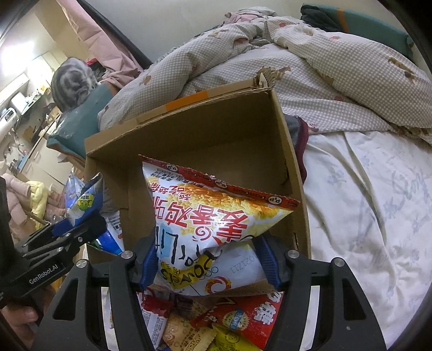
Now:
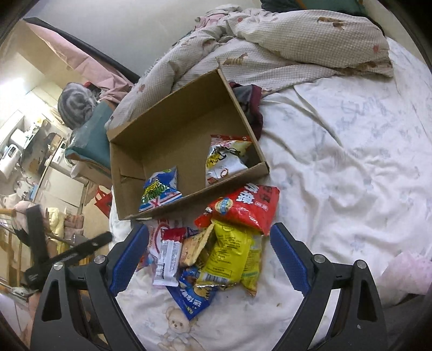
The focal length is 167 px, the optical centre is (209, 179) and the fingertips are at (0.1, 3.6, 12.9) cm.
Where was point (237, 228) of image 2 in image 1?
[243, 339]
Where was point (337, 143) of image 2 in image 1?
[382, 239]
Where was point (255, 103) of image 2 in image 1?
[302, 149]
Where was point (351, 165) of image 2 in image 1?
[386, 270]
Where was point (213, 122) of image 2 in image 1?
[237, 158]
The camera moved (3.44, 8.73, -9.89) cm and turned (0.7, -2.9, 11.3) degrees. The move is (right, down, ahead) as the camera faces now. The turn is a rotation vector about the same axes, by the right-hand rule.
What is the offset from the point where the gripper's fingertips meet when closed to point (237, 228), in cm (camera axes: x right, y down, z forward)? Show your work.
In image 1: (243, 339)
Lens distortion: too large to triangulate
Depth ≈ 19.9 cm
Right of the camera ≈ 3.5 cm
Down from the camera ≈ 6.0 cm
From the fingertips = (right, down, depth) - fingertips = (3.5, 6.0, 19.9) - (0.1, 3.6, 12.9) = (3.4, 2.4, 7.0) cm
If I closed now, would that point be between the fingertips? no
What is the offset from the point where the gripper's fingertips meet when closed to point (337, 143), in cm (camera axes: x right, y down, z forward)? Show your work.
In image 1: (382, 239)
Lens distortion: too large to triangulate
Depth ≈ 19.4 cm
Right of the camera ≈ 19.4 cm
Down from the camera ≈ -5.5 cm
From the fingertips = (right, down, depth) - fingertips = (19.4, -5.5, 19.4) - (0.1, 3.6, 12.9) = (19.3, -9.1, 6.5) cm
If I closed now, would that point be between the fingertips? no
